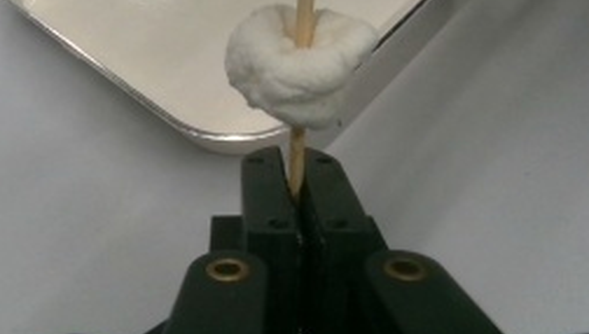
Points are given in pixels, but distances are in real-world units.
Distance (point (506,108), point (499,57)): 2.4 centimetres
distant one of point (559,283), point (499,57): point (499,57)
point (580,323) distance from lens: 14.2 centimetres
